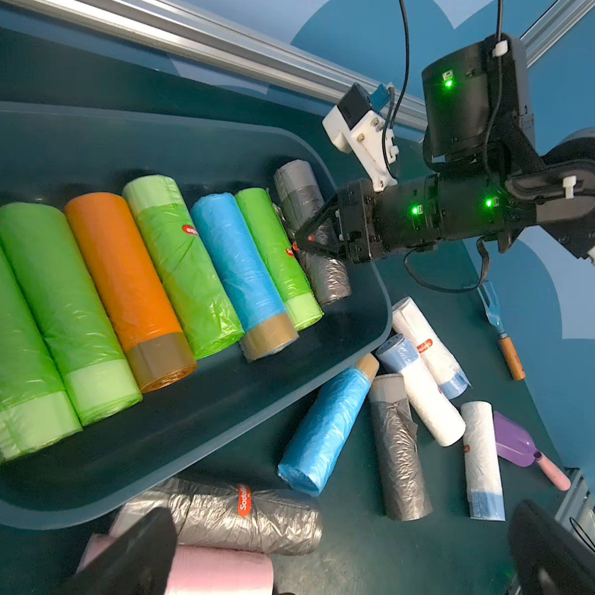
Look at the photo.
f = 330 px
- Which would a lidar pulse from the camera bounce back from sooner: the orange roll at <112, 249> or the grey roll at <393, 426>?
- the orange roll
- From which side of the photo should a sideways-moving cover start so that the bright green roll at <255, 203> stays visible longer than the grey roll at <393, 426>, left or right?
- right
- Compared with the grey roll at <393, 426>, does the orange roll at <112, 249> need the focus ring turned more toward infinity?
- no
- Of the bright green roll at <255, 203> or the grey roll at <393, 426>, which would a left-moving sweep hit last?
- the bright green roll
